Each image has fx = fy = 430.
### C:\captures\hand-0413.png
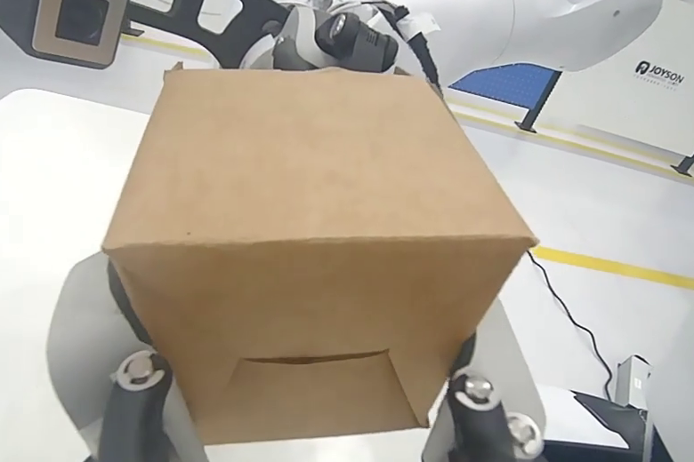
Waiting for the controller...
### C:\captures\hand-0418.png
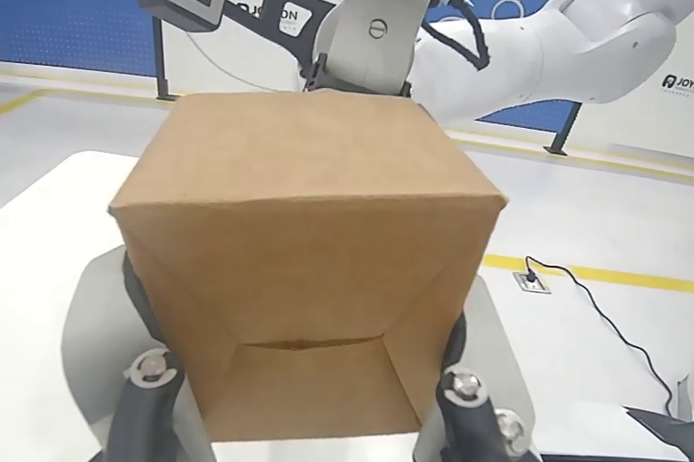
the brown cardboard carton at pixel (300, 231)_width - 78 mm
